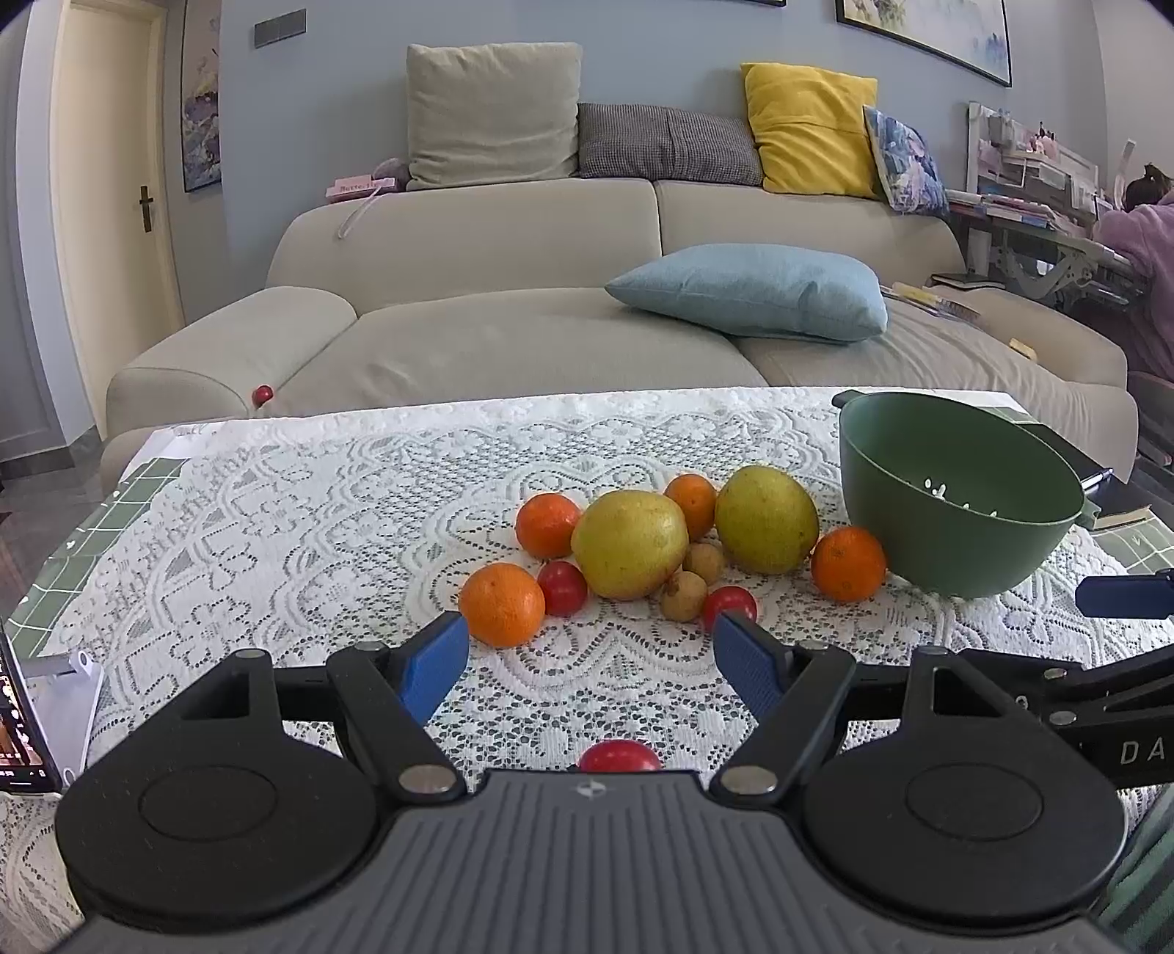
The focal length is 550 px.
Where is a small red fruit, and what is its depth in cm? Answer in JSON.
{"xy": [564, 588], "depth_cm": 30.8}
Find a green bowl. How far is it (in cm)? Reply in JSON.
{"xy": [1012, 498], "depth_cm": 35.1}
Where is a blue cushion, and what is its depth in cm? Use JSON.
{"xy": [731, 289], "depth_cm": 79.3}
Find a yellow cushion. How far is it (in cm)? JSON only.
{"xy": [805, 114], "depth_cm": 115.4}
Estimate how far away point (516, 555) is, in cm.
36.6
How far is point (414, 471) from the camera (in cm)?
47.1
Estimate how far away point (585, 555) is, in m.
0.302
